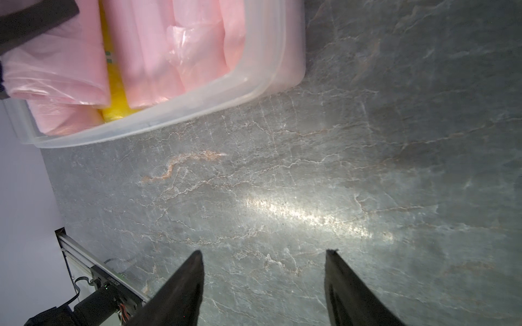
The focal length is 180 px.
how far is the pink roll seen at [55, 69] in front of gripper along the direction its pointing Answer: About 8.0 centimeters
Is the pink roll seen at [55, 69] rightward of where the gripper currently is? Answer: No
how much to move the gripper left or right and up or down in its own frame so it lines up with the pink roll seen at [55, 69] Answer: 14.9 centimeters left / 8.3 centimeters up
